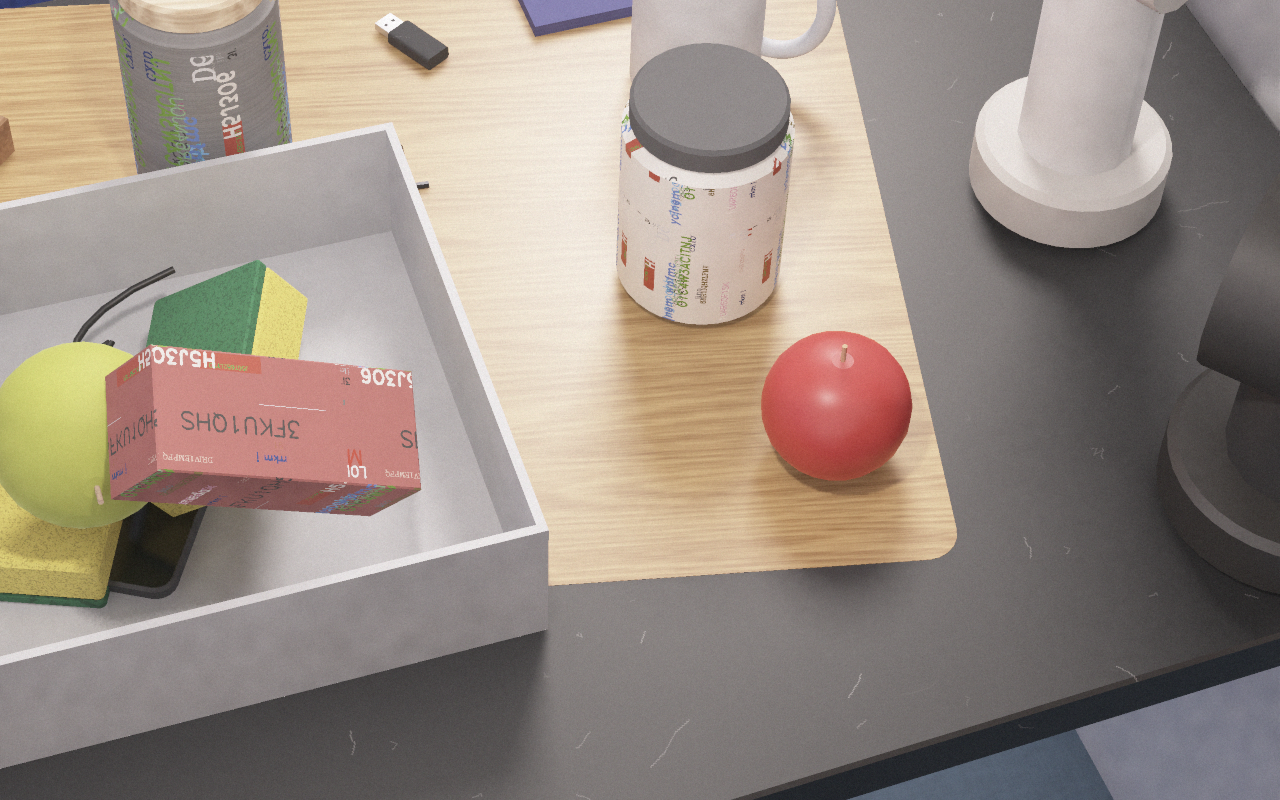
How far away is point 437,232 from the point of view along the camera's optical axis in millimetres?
1347

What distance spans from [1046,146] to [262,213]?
15.54 inches

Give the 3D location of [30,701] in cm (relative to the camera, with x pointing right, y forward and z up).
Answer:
(-25.6, 110.8, -12.7)

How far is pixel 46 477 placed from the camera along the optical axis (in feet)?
3.664

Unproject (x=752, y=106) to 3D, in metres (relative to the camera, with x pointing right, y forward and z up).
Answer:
(0.053, 1.238, 0.138)

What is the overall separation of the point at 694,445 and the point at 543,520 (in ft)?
0.477

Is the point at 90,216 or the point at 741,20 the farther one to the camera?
the point at 741,20

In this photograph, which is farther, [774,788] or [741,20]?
[741,20]

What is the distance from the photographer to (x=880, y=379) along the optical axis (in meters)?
1.214

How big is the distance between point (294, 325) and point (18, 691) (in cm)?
22.1

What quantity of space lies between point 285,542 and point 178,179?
0.618 feet

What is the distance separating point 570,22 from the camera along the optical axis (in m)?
1.442

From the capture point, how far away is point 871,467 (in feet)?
4.024

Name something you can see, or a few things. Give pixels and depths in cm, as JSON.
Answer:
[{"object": "plug", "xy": [412, 41], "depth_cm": 142.4}]

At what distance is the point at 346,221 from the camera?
132.6 cm

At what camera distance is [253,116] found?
128.2 centimetres

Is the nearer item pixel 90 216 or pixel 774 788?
pixel 774 788

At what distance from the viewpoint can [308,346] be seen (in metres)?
1.291
